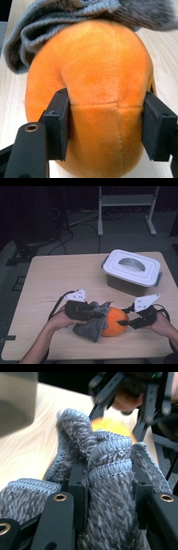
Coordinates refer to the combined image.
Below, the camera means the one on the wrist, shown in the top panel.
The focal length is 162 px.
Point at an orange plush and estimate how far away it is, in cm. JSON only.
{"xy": [96, 92], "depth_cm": 8.0}
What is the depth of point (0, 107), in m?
0.208
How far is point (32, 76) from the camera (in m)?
0.101
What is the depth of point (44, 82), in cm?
9.6
